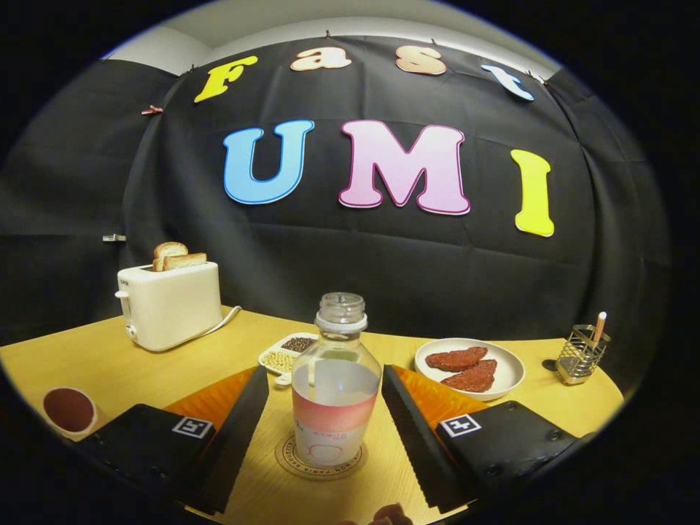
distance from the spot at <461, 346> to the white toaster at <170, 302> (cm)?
55.2 cm

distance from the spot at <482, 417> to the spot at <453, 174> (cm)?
62.6 cm

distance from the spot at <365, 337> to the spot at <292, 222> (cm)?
38.6 cm

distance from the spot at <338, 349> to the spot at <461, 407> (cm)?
7.8 cm

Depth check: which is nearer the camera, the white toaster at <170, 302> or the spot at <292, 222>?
The white toaster at <170, 302>

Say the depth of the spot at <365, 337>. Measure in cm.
48.5 cm

